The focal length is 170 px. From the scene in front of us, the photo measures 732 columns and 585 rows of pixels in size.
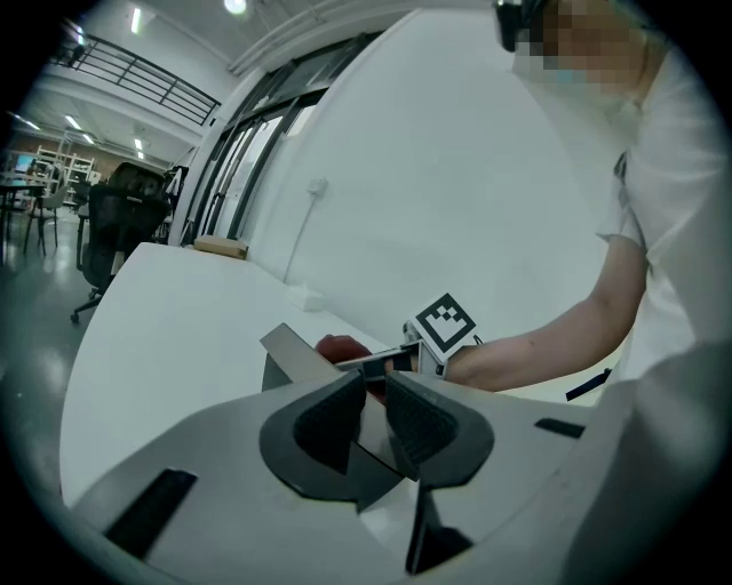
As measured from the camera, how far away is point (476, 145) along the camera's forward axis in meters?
0.506

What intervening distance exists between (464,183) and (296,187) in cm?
82.5

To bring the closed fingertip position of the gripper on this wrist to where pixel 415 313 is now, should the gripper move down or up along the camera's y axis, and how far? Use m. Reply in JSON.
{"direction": "up", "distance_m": 0.028}

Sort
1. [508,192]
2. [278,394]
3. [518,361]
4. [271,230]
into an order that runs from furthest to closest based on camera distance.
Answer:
[271,230], [508,192], [518,361], [278,394]

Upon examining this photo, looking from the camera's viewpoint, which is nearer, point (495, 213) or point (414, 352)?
point (414, 352)

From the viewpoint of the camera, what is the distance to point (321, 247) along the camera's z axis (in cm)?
74.1

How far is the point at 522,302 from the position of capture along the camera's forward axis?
453 mm

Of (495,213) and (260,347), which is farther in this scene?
(495,213)

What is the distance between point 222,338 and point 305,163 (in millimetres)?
999

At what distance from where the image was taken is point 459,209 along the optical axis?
1.761 feet

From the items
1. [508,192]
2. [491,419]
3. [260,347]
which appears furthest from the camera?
[508,192]

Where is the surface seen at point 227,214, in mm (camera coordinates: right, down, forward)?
(-1714, -940, 1644)

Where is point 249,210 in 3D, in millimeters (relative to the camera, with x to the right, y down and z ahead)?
(-1257, -859, 1524)

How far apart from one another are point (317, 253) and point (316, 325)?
0.403 m

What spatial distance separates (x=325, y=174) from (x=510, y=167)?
0.829 meters

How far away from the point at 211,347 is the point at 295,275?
0.614 m

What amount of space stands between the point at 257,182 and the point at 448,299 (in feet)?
7.090

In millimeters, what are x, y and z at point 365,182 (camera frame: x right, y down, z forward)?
(-13, -477, 678)

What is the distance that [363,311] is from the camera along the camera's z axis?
65.0 cm

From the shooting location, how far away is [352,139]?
2.351 ft

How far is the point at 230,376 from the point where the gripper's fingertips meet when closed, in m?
0.216

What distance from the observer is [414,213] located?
0.595 meters

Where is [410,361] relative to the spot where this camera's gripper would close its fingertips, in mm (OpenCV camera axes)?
(40, 29, 80)

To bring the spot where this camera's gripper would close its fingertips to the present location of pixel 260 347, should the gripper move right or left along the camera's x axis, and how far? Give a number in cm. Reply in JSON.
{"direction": "left", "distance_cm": 20.1}

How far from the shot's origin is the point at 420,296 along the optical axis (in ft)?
1.884

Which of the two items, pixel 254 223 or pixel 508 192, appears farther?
pixel 254 223

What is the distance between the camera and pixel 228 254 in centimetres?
79.6
